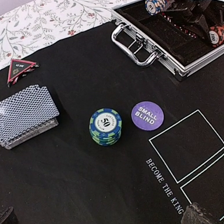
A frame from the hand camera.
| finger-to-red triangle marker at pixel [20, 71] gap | 0.312 meters |
